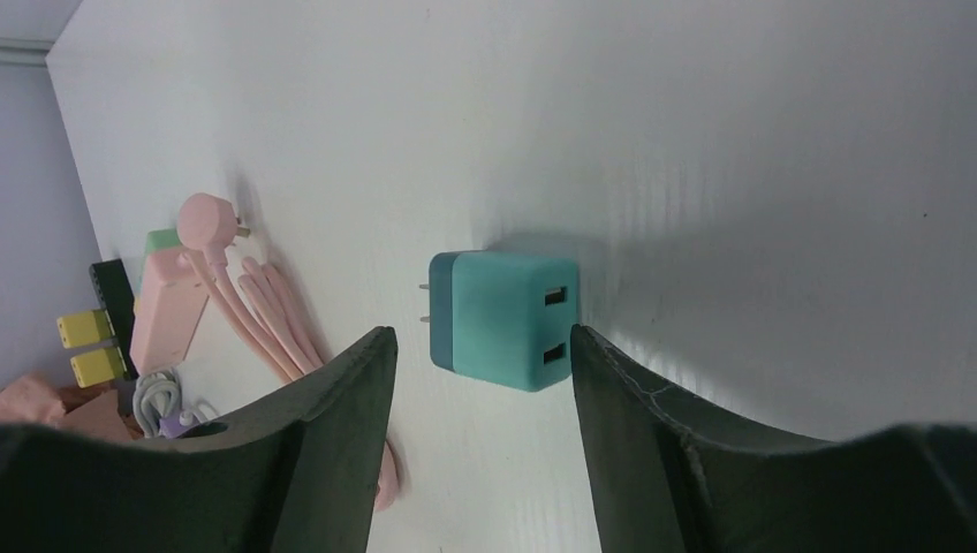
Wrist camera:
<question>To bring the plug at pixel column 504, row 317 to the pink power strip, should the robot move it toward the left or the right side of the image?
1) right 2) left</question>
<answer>2</answer>
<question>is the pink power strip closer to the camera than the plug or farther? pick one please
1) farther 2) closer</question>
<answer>1</answer>
